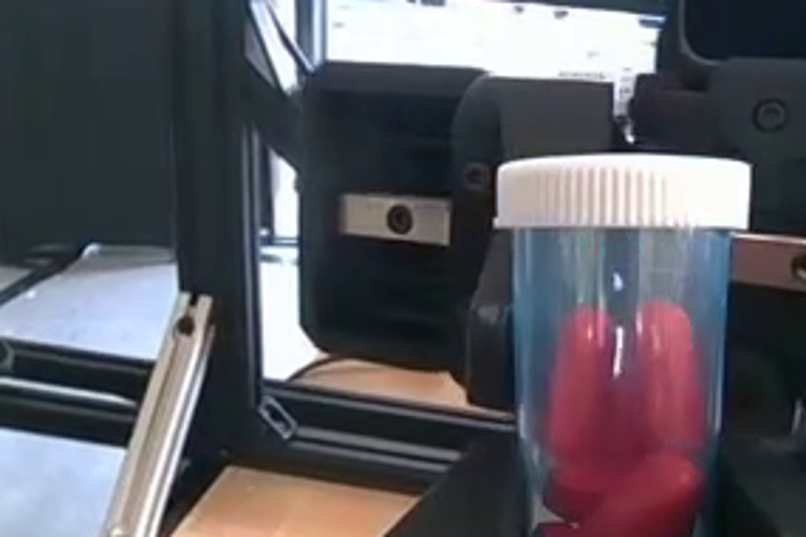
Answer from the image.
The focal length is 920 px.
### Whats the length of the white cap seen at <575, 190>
approx. 0.026 m

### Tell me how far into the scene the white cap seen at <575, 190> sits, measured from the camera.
approx. 0.091 m

